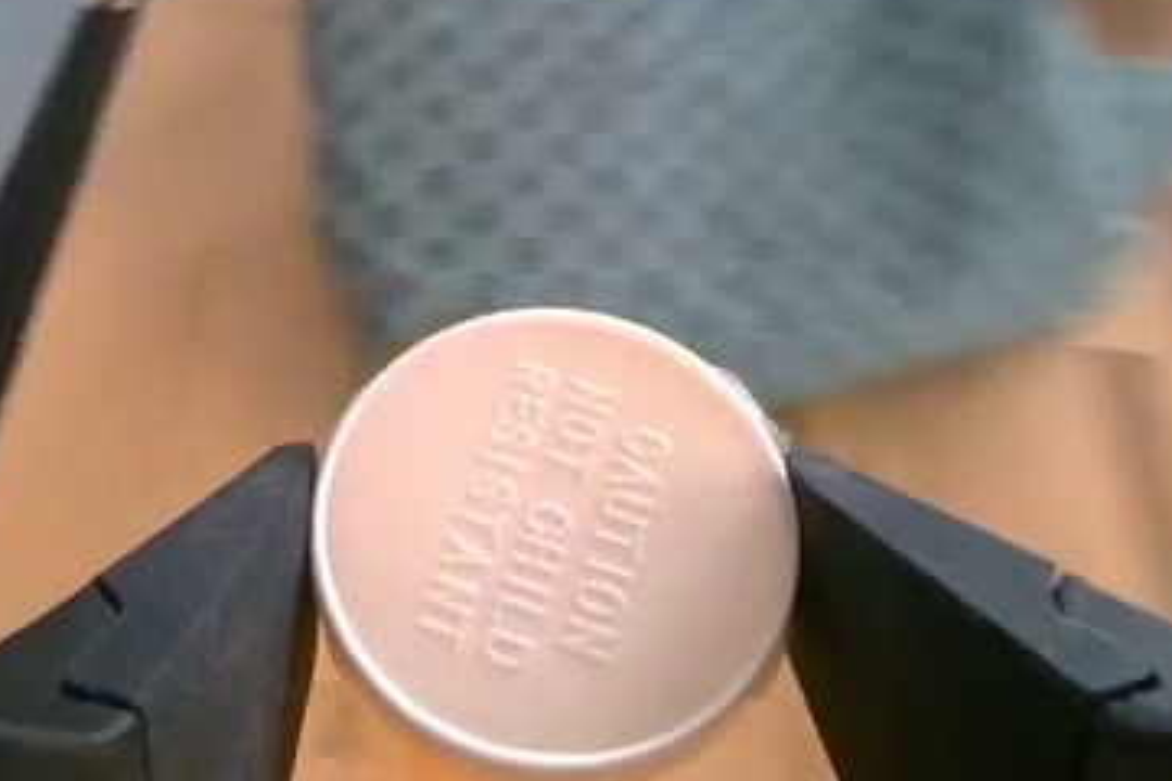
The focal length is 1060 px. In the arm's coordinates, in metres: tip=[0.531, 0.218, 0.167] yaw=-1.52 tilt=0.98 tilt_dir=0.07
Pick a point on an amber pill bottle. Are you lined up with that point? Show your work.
Amber pill bottle: at (558, 571)
Where the gripper would land if it went straight down: (558, 484)
Error right in the image ≈ -0.002 m
Error up in the image ≈ -0.014 m
Image right, in the arm's axes = (cos(yaw), sin(yaw)) = (cos(-1.52), sin(-1.52)) = (0.051, -0.999)
Image up, in the arm's axes = (-sin(yaw), cos(yaw)) = (0.999, 0.051)
Move = error right * image right + error up * image up = -0.002 * (0.051, -0.999) + (-0.014) * (0.999, 0.051) = (-0.014, 0.001) m
Goal = tip + move = (0.531, 0.218) + (-0.014, 0.001) = (0.517, 0.219) m
Distance to move = sqrt((-0.014)^2 + 0.001^2) = 0.014 m
Lined up (within 0.02 m)? 0.014 < 0.02, so yes
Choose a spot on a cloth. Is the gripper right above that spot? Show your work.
Cloth: at (734, 141)
Where the gripper would land if it went straight down: (558, 484)
Error right in the image ≈ 0.062 m
Error up in the image ≈ 0.159 m
Image right, in the arm's axes = (cos(yaw), sin(yaw)) = (cos(-1.52), sin(-1.52)) = (0.051, -0.999)
Image up, in the arm's axes = (-sin(yaw), cos(yaw)) = (0.999, 0.051)
Move = error right * image right + error up * image up = 0.062 * (0.051, -0.999) + 0.159 * (0.999, 0.051) = (0.162, -0.054) m
Goal = tip + move = (0.531, 0.218) + (0.162, -0.054) = (0.693, 0.164) m
Distance to move = sqrt(0.162^2 + (-0.054)^2) = 0.171 m
Lined up (within 0.02 m)? 0.171 >= 0.02, so no
